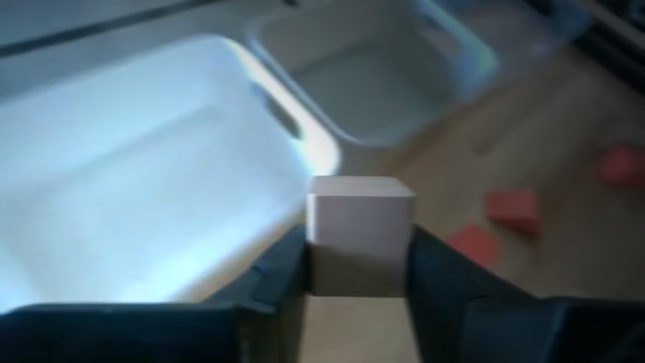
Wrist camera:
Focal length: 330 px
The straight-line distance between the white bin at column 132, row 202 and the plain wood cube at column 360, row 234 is 22.2 cm.
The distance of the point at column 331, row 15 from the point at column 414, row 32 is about 10.6 cm.
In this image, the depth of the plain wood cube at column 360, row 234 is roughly 8.6 cm.
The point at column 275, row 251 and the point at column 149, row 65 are 19.6 cm apart.
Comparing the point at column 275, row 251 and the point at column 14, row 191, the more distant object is the point at column 14, row 191.
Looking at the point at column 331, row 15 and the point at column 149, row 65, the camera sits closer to the point at column 149, row 65.
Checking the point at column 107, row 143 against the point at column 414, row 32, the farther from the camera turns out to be the point at column 414, row 32.
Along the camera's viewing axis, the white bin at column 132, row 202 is 24.5 cm out.
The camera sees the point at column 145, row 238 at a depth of 23.5 cm.
